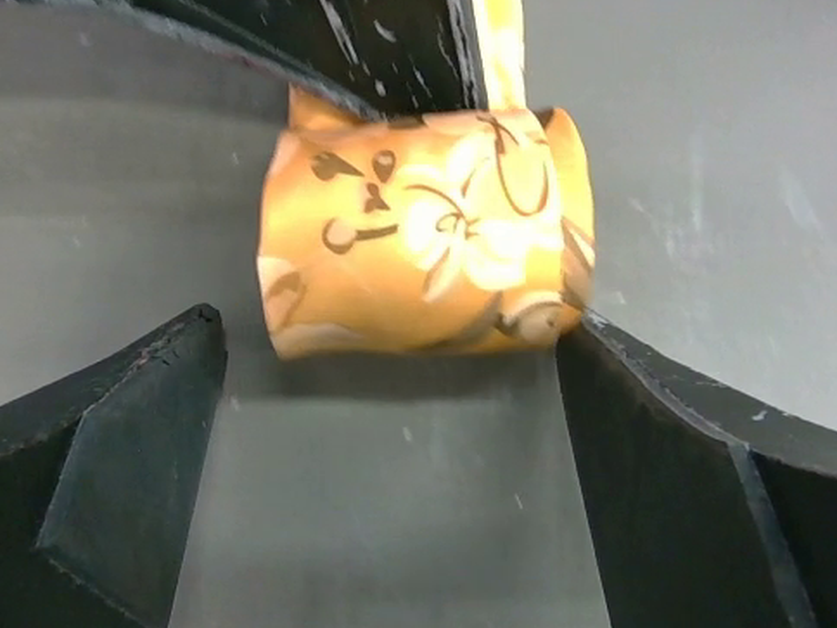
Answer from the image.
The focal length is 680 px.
Input: How far would the fingers have to move in a straight line to touch the small roll seen at (433,234)? Answer in a sentence.
Output: The straight-line distance between the gripper tips and the small roll seen at (433,234) is 4.0 cm.
